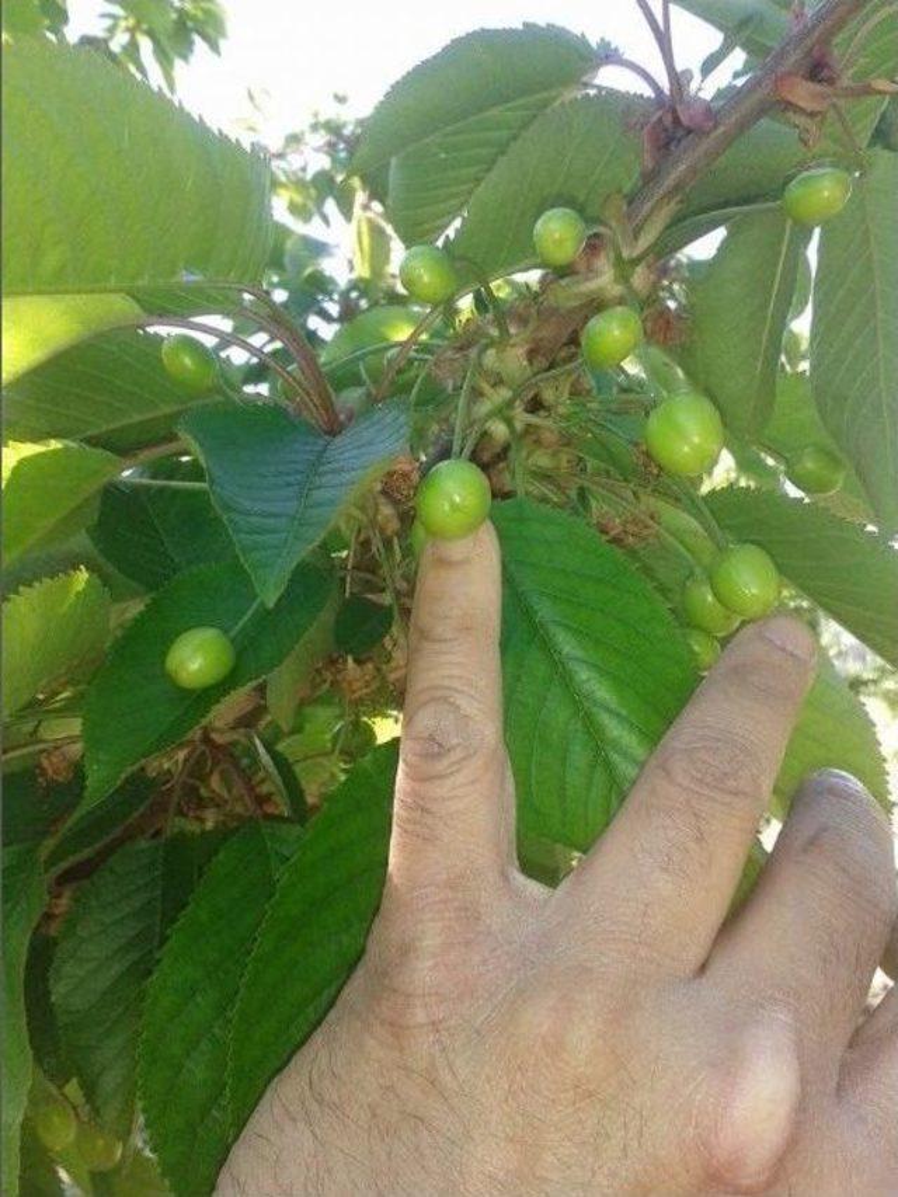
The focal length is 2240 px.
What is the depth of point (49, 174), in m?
0.383
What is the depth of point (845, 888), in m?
0.479
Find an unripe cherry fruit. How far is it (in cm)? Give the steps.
Pixel: (685, 434)
Endpoints: (677, 475), (692, 390)
Span in pixels = √((692 - 677)² + (475 - 390)²) = 86 px
Physical span ≈ 1.8 cm
Depth = focal length × physical span / span in pixels = 2240 × 1.8 / 86 = 46.9 cm
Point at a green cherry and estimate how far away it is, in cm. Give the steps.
Pixel: (453, 500)
Endpoints: (435, 538), (472, 462)
Span in pixels = √((472 - 435)² + (538 - 462)²) = 85 px
Physical span ≈ 1.7 cm
Depth = focal length × physical span / span in pixels = 2240 × 1.7 / 85 = 44.8 cm
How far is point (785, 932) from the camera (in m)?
0.462
